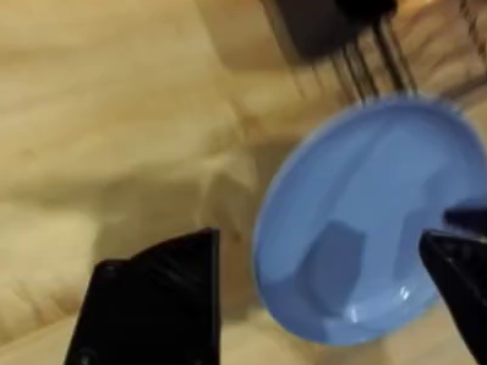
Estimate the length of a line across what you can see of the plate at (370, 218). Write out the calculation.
Actual span: about 17.3 cm
Edges: (301, 336), (430, 100)
Span in pixels = sqrt((430 - 301)^2 + (336 - 100)^2) = 269 px
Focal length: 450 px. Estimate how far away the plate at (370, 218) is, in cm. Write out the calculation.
Distance from the camera = focal length * actual span / span in pixels = 450 * 17.3 / 269 = 28.9 cm
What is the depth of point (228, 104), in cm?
45.8
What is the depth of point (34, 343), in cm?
39.5
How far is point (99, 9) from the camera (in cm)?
42.7
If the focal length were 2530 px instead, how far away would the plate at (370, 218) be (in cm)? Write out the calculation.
Distance from the camera = focal length * actual span / span in pixels = 2530 * 17.3 / 269 = 162.7 cm
